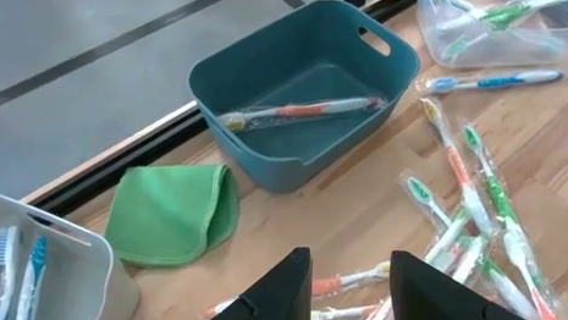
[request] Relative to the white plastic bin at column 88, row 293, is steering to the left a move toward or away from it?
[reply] Toward
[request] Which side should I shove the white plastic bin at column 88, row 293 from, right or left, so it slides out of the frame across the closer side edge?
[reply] Right
